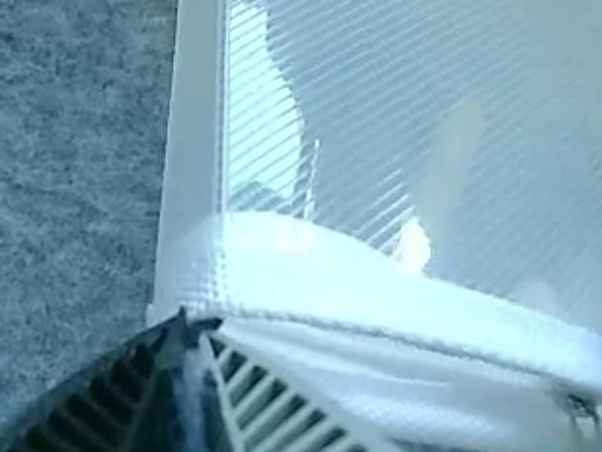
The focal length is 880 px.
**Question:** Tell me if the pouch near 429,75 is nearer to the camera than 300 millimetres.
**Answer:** yes

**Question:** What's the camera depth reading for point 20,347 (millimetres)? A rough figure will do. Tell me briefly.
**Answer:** 189 millimetres or so.

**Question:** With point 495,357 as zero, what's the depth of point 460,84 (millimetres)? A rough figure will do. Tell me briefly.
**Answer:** Depth difference is 75 millimetres.

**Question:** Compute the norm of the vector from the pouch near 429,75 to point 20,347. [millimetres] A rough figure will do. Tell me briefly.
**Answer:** Straight line: 116 millimetres.

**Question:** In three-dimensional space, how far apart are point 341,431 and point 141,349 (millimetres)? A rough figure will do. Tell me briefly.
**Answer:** About 36 millimetres apart.

